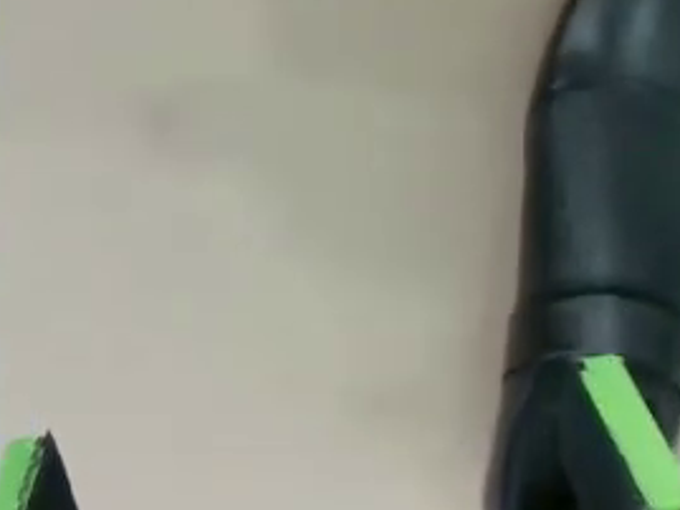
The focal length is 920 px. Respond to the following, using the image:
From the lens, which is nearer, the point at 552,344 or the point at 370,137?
the point at 552,344

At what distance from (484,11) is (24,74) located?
0.20m

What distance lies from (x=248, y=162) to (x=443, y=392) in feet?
0.47

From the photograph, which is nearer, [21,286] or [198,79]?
[198,79]

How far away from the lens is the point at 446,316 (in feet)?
1.36

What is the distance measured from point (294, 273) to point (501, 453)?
0.13 m

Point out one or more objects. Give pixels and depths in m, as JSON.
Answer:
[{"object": "shoe", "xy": [623, 225], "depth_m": 0.322}]

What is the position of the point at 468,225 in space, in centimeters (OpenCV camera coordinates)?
(5.6, -1.2, 39.7)

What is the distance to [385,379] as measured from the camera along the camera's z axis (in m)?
0.43

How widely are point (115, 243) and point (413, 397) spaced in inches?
6.24

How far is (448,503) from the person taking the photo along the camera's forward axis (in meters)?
0.46

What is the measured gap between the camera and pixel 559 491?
344mm

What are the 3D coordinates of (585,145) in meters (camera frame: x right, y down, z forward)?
(0.090, -0.038, 0.326)

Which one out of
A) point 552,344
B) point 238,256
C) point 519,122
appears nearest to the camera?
point 552,344

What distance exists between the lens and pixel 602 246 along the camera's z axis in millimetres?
321

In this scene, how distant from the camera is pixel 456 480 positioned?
0.45m

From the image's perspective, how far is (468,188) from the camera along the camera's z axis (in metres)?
0.39

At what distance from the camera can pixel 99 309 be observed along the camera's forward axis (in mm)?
435
